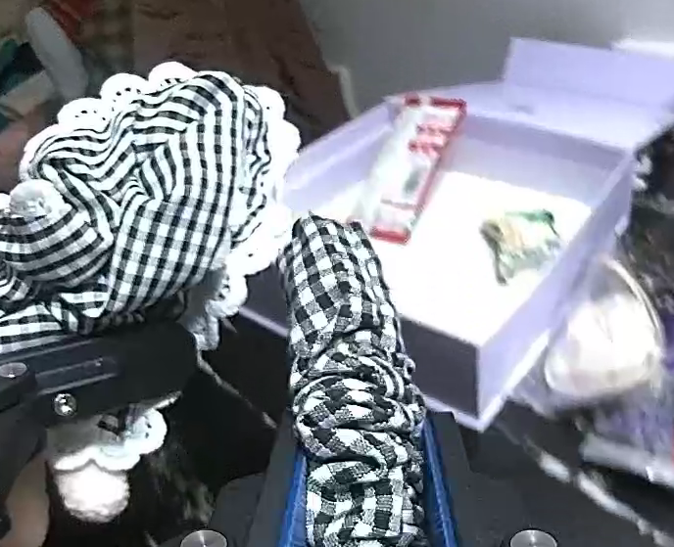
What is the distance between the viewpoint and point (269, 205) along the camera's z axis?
0.15 m

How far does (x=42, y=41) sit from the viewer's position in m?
0.78

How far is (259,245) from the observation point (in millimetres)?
148

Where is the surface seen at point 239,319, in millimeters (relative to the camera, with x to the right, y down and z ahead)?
(-65, 30, 396)

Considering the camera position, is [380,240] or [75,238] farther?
[380,240]

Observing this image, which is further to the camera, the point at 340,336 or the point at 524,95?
the point at 524,95

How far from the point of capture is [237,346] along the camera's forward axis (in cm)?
37.5

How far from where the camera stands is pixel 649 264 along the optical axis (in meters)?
0.37

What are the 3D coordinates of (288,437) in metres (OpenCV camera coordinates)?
(-0.009, 0.032, 0.113)

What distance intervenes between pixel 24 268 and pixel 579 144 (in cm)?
38.6

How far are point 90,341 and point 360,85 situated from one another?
1009mm

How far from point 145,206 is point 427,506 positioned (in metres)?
0.08

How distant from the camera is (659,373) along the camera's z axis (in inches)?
9.94

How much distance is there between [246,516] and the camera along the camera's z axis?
91 millimetres

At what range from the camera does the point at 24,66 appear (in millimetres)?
1608

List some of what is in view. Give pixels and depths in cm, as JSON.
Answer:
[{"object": "tabletop", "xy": [625, 482], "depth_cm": 24.9}]

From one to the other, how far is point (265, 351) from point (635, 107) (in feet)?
1.42
